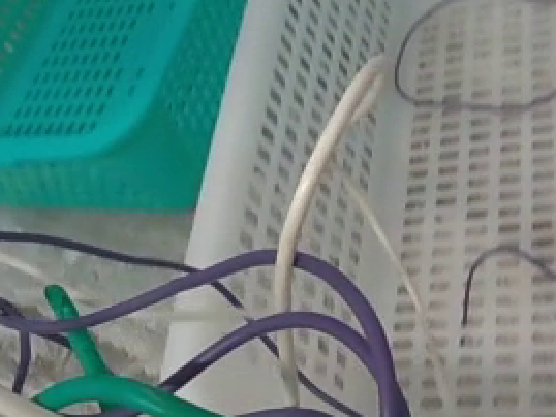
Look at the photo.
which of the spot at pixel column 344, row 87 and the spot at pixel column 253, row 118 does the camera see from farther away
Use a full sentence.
Measured from the camera, the farther of the spot at pixel column 344, row 87 and the spot at pixel column 253, row 118 is the spot at pixel column 344, row 87.
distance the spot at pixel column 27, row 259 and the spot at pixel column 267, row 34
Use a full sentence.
Between the spot at pixel column 27, row 259 and the spot at pixel column 267, row 34, the distance is 226 millimeters.
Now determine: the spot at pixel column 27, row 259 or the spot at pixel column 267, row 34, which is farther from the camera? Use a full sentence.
Between the spot at pixel column 267, row 34 and the spot at pixel column 27, row 259, the one that lies farther from the camera is the spot at pixel column 27, row 259.
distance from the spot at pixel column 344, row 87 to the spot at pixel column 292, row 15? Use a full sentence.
The spot at pixel column 344, row 87 and the spot at pixel column 292, row 15 are 46 millimeters apart.
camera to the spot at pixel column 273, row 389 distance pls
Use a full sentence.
In this image, the depth of the spot at pixel column 273, row 389 is roughly 303 millimeters.
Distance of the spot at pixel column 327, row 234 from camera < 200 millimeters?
No.
